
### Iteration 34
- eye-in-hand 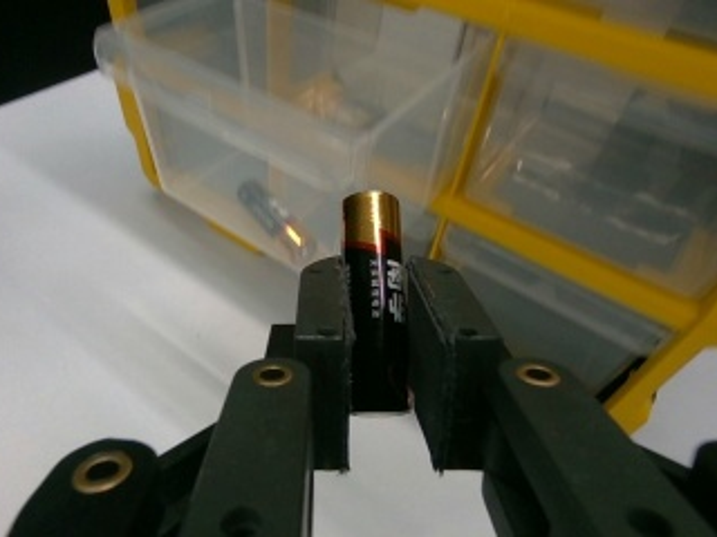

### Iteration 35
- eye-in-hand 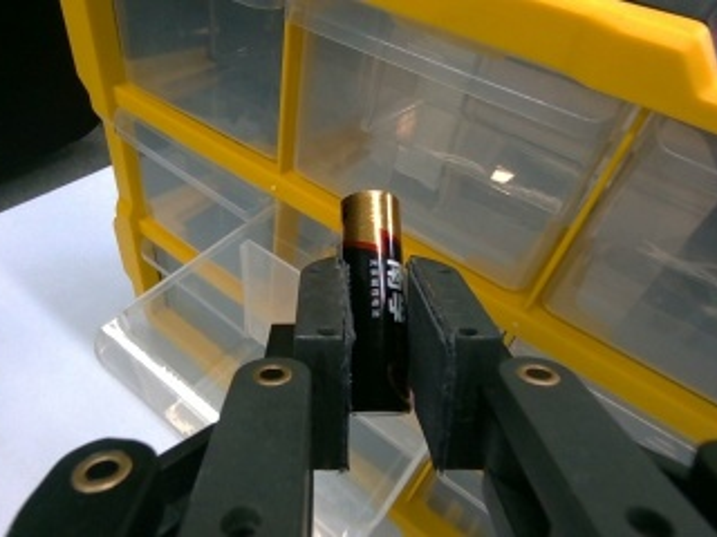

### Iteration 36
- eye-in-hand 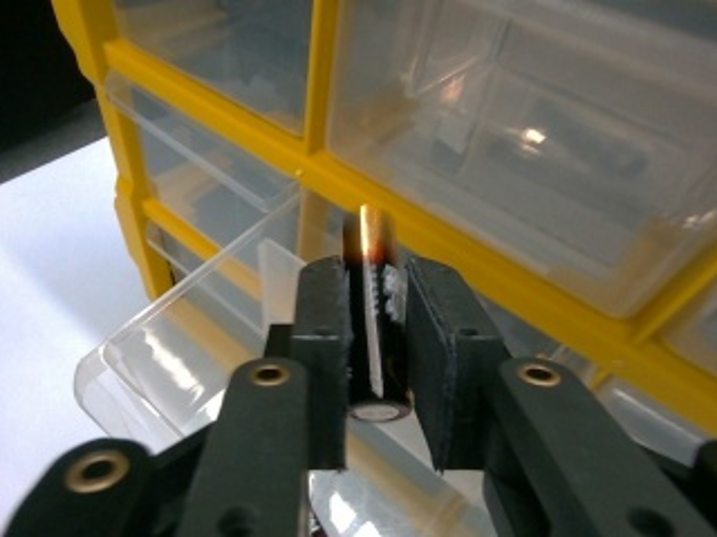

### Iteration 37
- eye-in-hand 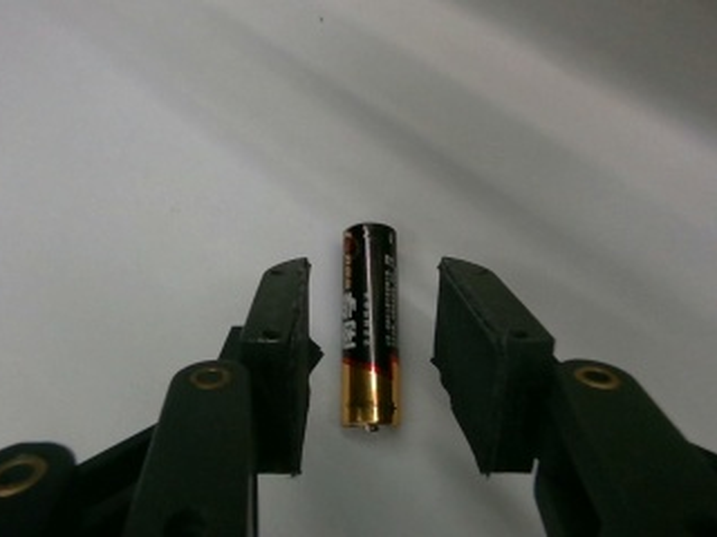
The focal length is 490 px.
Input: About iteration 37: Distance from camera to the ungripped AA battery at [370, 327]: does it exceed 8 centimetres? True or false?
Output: true

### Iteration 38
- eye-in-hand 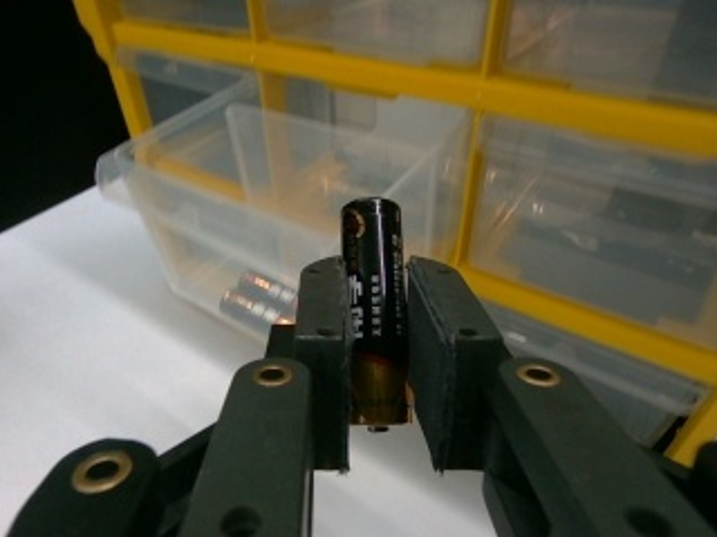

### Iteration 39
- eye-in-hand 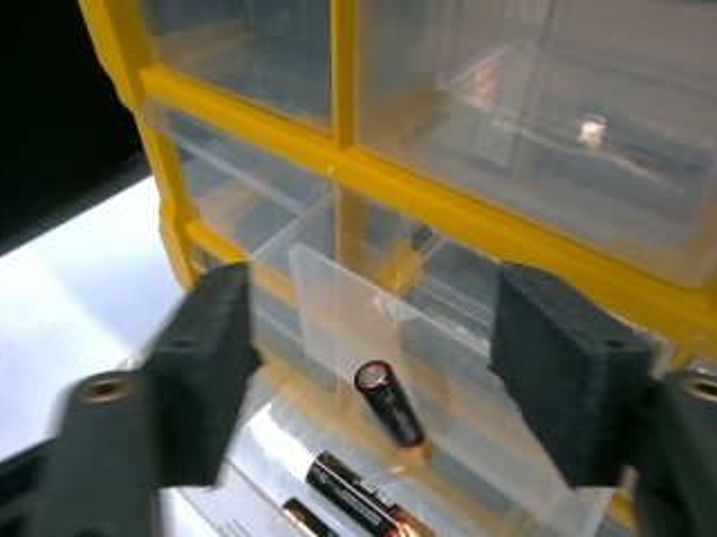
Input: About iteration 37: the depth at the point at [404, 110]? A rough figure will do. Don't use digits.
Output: fifteen centimetres
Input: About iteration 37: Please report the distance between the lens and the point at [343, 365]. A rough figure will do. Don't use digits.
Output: twelve centimetres
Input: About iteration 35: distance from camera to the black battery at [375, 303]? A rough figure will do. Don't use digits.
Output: ten centimetres
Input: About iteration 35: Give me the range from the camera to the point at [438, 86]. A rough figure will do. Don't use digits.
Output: sixteen centimetres
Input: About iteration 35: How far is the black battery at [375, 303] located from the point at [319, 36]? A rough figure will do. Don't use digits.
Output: twelve centimetres
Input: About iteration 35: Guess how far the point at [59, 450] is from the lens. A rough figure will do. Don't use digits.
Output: thirty-three centimetres
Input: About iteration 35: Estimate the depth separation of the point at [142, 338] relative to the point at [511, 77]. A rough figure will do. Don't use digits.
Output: three centimetres
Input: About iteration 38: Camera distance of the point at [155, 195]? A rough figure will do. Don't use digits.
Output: eighteen centimetres
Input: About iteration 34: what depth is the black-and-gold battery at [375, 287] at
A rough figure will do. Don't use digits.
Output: ten centimetres
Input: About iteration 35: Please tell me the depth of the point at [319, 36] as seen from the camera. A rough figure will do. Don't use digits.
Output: eighteen centimetres
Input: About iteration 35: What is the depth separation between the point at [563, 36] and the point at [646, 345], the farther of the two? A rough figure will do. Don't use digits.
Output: four centimetres
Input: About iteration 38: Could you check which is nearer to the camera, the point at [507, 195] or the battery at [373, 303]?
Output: the battery at [373, 303]
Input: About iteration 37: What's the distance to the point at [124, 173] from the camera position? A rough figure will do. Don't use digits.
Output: fourteen centimetres
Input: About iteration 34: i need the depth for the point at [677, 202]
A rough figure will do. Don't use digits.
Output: twenty centimetres
